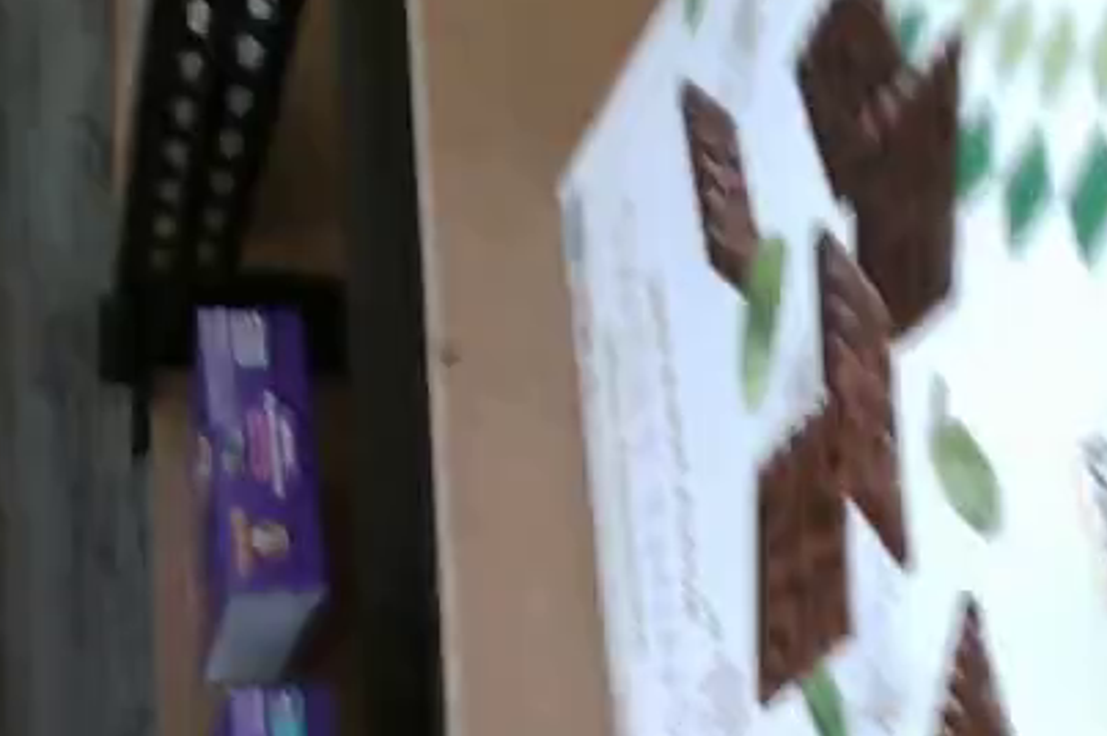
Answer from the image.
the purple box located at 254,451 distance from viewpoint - 76.1 centimetres
